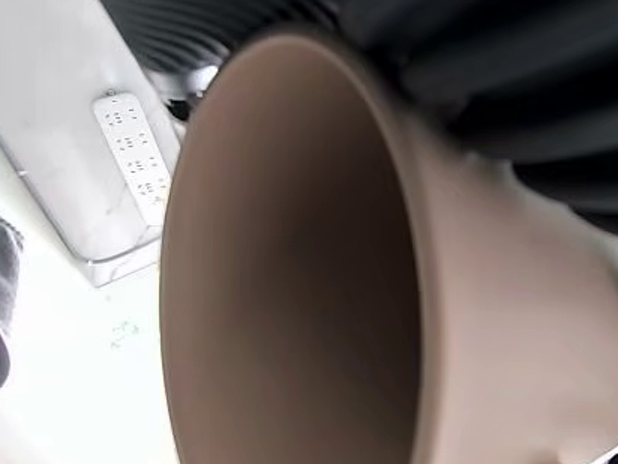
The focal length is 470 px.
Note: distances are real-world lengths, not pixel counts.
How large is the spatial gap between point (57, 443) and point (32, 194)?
54.4 cm

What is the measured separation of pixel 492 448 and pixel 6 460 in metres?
0.410

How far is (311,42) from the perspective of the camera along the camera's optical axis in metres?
0.067

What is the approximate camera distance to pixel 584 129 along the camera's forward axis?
48 millimetres

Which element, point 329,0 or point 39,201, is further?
point 39,201

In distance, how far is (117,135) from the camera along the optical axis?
82.4 centimetres

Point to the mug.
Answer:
(336, 358)

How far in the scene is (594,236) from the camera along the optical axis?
66mm

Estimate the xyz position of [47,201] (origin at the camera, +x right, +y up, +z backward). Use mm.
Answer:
(-420, 42, -835)

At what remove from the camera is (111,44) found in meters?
0.803

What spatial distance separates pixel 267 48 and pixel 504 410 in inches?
2.44

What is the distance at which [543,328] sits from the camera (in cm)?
6.0

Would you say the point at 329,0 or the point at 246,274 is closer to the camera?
the point at 329,0

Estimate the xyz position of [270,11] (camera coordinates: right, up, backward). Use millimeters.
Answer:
(-5, 30, -70)

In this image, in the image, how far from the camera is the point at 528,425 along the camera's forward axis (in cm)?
6.0

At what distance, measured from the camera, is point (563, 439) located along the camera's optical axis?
2.56 inches

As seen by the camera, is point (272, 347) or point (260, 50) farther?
point (272, 347)

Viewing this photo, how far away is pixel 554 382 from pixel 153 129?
0.866 metres
